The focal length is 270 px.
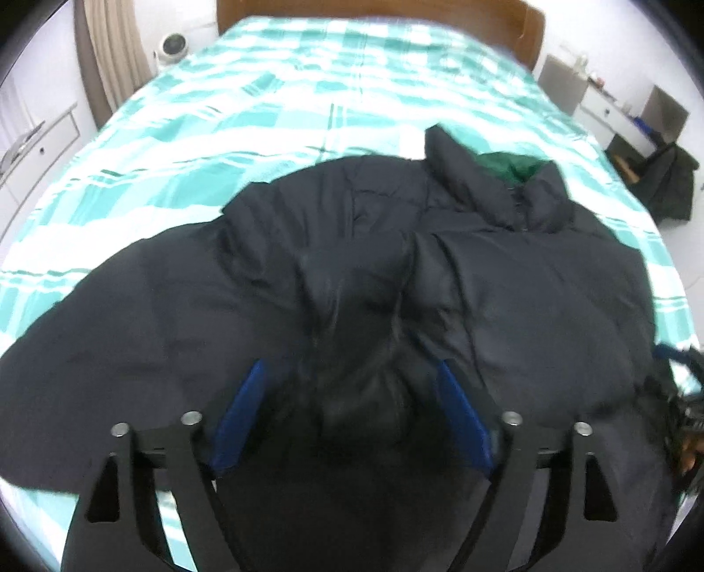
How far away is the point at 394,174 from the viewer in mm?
230

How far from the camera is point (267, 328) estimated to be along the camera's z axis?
0.482 feet

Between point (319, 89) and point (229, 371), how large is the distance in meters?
0.535

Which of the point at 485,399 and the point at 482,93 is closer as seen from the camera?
the point at 485,399

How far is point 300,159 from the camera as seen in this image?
10.90 inches

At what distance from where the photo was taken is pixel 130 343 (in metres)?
0.127

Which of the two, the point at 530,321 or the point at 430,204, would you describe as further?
the point at 430,204

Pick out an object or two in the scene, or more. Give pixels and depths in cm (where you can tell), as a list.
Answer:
- wooden headboard (378, 13)
- dark puffer jacket (484, 286): 14.4 cm
- white fan (172, 45)

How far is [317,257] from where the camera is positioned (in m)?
0.143

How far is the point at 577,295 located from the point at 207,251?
0.272 metres

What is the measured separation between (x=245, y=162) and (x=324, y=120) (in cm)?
15.5

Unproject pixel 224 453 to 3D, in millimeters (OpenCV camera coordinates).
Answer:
(-36, 47, 63)

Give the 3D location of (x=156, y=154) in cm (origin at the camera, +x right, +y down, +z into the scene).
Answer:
(-28.4, -20.2, 28.7)

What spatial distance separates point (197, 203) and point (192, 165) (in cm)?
8.9

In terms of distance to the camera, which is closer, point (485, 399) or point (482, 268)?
point (485, 399)

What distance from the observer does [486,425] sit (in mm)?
67

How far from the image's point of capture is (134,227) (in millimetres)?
210

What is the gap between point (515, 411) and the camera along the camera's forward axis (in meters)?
0.116
